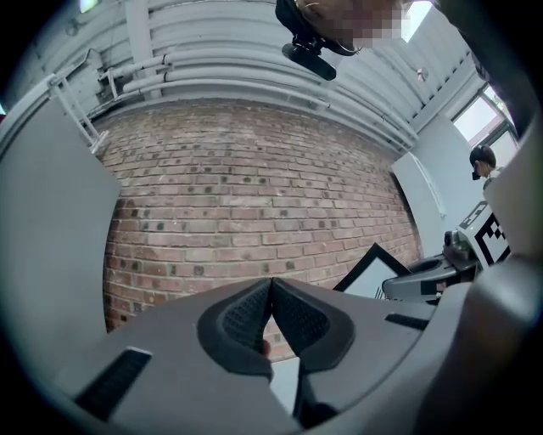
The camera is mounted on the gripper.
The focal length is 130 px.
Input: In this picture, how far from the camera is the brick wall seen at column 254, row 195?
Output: 62.6 cm.
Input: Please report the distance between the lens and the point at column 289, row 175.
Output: 73.0 cm.
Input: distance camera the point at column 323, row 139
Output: 100.3 cm.
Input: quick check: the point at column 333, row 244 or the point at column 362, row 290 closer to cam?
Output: The point at column 362, row 290.
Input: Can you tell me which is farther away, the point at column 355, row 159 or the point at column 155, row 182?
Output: The point at column 355, row 159.
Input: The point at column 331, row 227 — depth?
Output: 66.3 cm.
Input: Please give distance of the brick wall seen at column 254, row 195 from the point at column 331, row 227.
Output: 44.3 cm.
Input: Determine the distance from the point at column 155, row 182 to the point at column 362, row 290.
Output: 88.3 cm.
